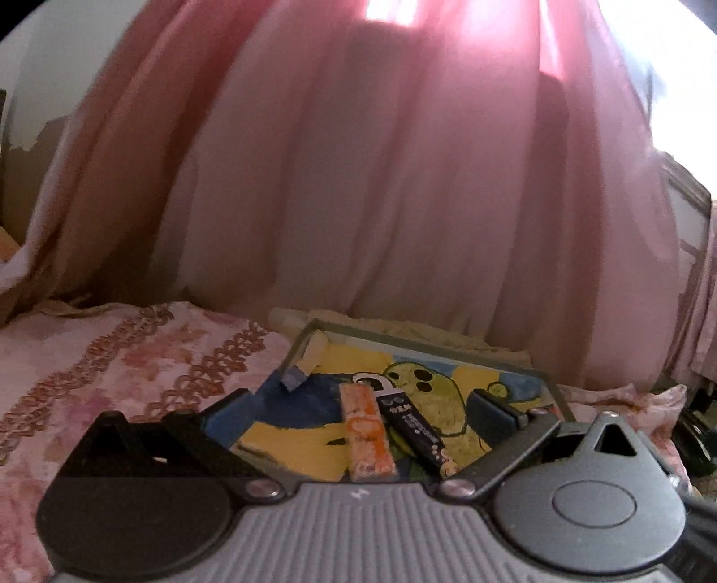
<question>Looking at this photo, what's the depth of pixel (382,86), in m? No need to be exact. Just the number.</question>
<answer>0.44</answer>
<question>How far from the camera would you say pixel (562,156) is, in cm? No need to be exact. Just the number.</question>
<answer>45</answer>
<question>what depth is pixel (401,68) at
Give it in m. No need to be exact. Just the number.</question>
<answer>0.43</answer>
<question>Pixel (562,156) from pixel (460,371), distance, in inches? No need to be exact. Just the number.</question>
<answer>16</answer>
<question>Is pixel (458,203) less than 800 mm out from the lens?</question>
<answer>Yes.</answer>
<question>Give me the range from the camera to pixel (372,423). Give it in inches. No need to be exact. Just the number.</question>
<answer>12</answer>
